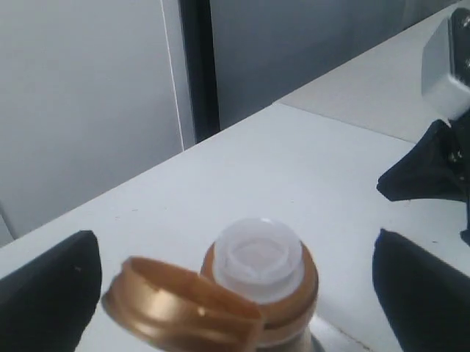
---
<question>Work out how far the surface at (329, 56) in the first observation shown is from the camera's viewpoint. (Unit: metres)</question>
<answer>The camera depth at the surface at (329, 56) in the first observation shown is 1.452 m.</answer>
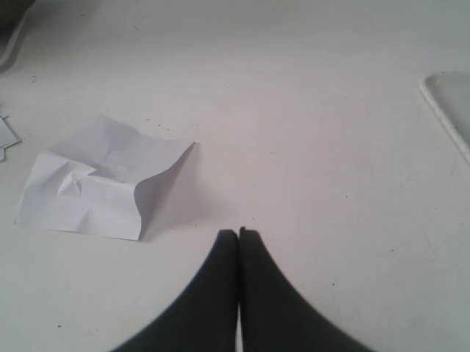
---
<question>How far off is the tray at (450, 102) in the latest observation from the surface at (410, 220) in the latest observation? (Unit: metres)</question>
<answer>The estimated distance from the tray at (450, 102) in the latest observation to the surface at (410, 220) in the latest observation is 0.184 m.</answer>
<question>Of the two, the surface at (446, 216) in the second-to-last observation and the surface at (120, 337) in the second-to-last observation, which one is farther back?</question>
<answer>Of the surface at (446, 216) in the second-to-last observation and the surface at (120, 337) in the second-to-last observation, the camera is farther from the surface at (446, 216) in the second-to-last observation.</answer>
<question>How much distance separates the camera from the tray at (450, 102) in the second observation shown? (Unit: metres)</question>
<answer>The tray at (450, 102) in the second observation shown sits 0.394 m from the camera.</answer>
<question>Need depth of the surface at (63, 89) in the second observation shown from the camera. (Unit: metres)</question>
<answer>The camera's distance to the surface at (63, 89) in the second observation shown comes out to 0.425 m.</answer>
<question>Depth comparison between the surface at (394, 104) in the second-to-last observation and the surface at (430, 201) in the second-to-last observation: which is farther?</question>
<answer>Out of the surface at (394, 104) in the second-to-last observation and the surface at (430, 201) in the second-to-last observation, the one further from the camera is the surface at (394, 104) in the second-to-last observation.</answer>
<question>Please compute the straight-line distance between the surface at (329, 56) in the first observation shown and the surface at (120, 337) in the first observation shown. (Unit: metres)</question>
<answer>The estimated distance from the surface at (120, 337) in the first observation shown to the surface at (329, 56) in the first observation shown is 1.335 m.</answer>
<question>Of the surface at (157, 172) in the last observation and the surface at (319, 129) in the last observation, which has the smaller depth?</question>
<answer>Comparing the surface at (157, 172) in the last observation and the surface at (319, 129) in the last observation, the smaller distance from the camera belongs to the surface at (157, 172) in the last observation.</answer>
